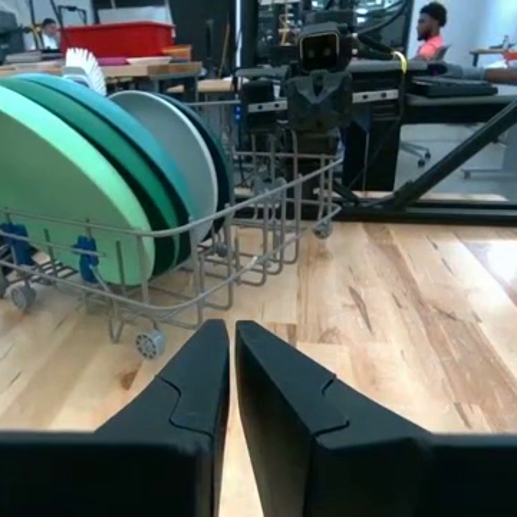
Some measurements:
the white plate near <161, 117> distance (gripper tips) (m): 0.410
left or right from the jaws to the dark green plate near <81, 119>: left
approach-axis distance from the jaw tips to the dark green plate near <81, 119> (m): 0.261
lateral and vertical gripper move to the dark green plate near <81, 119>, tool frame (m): left by 0.093 and up by 0.038
